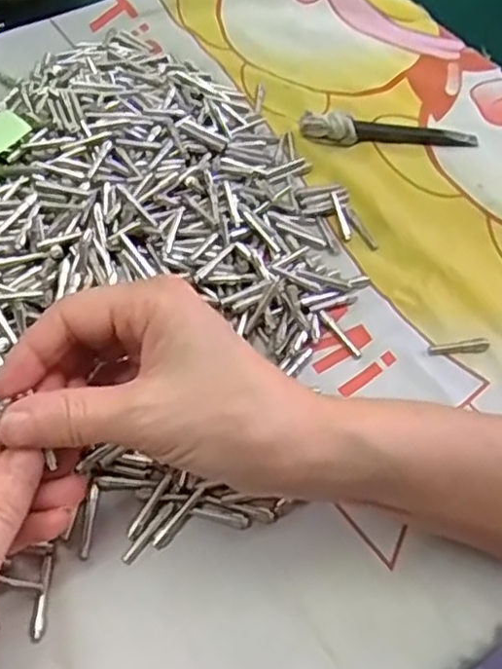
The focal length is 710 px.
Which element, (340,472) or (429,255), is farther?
(429,255)

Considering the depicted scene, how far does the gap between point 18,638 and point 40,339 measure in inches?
4.53

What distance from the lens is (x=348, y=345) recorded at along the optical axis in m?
0.350

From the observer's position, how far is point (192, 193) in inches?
14.73

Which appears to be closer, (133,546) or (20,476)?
(20,476)

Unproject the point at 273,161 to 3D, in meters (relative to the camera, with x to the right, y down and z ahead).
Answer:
(0.014, -0.102, 0.411)

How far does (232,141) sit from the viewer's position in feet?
1.343

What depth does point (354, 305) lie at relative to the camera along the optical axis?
0.365 metres

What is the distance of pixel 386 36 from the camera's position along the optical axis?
483mm

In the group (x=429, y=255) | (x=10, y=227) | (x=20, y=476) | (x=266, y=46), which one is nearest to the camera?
(x=20, y=476)

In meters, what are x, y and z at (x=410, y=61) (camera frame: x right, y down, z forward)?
(0.107, -0.183, 0.464)

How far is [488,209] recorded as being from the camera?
39.4 cm

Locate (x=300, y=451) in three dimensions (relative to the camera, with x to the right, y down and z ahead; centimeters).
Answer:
(1.6, 3.8, 23.9)

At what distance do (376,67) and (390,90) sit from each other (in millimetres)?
24

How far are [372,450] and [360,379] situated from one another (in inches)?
3.91

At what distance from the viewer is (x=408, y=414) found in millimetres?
256

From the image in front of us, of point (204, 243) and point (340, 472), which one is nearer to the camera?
point (340, 472)

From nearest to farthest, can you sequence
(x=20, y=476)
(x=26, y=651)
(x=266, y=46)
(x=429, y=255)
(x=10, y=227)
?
(x=20, y=476), (x=26, y=651), (x=10, y=227), (x=429, y=255), (x=266, y=46)

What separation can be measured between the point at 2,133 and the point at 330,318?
199mm

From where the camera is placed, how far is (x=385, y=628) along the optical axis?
11.25 inches

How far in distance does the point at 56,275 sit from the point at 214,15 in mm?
258

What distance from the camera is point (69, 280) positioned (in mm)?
327

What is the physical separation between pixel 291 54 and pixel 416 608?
34.2 centimetres
